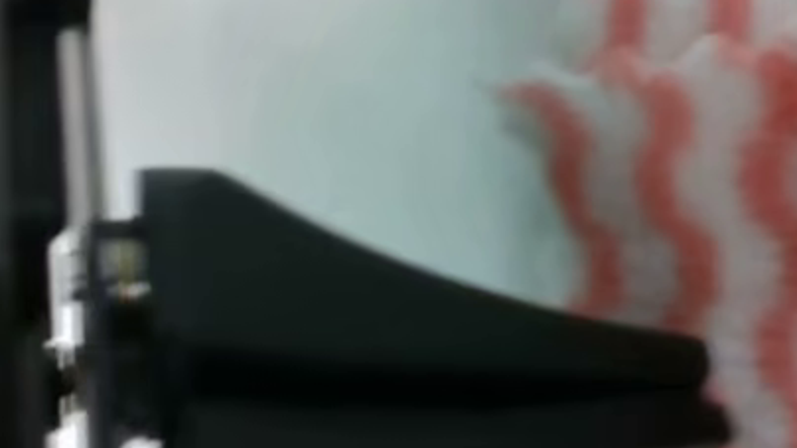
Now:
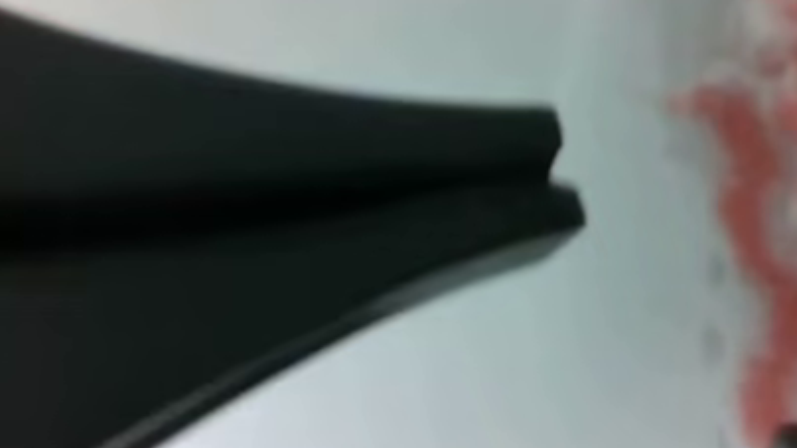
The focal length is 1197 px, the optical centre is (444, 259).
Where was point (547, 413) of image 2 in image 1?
hidden
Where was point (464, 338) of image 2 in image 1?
hidden
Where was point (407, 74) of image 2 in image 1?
[264, 120]
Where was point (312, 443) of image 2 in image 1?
out of view
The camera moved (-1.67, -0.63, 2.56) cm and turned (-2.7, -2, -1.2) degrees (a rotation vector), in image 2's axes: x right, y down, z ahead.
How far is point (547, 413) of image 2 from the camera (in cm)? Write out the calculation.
In image 1: hidden, so can't triangulate
Depth by eye ≈ 16.9 cm
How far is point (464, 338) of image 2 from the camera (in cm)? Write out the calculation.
In image 1: hidden, so can't triangulate
Depth by eye ≈ 17.4 cm
